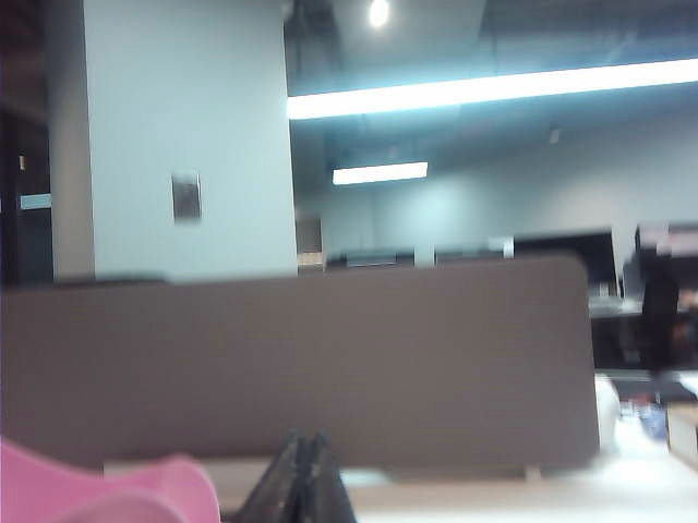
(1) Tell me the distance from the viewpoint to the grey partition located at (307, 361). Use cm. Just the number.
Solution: 82.6
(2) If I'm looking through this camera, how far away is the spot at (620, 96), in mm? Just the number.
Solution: 5192
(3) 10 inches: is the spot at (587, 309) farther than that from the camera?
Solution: Yep.
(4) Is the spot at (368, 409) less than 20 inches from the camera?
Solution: Nope.
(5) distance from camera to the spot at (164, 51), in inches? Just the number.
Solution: 106.1
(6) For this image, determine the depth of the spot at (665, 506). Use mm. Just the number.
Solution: 669
